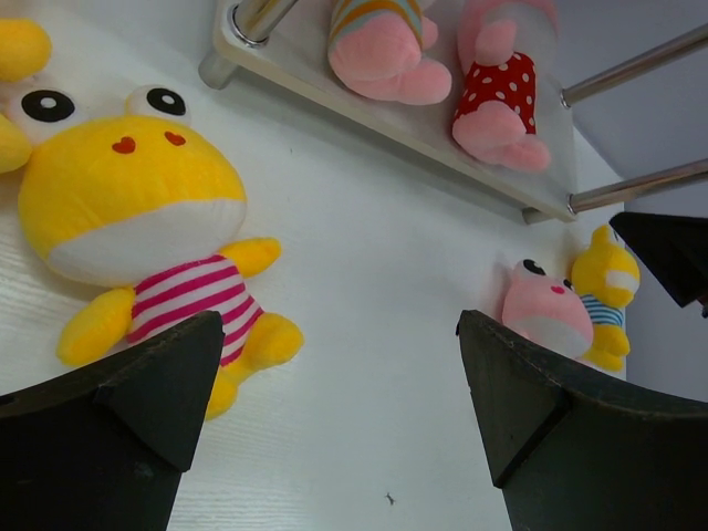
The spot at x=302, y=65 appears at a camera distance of 31.2 cm.
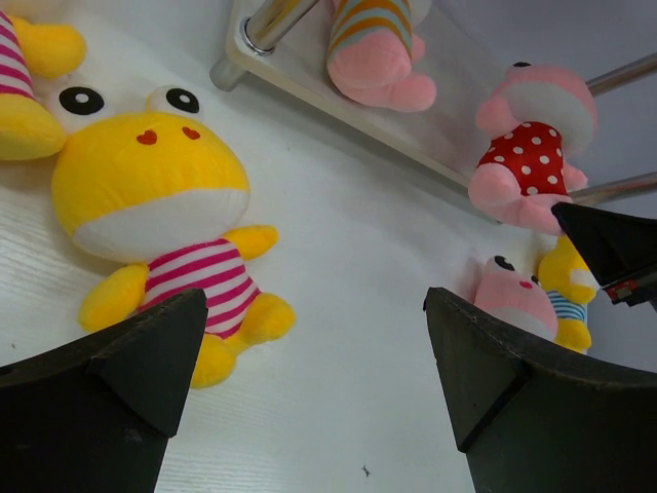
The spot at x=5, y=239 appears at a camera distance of 24.1 cm.
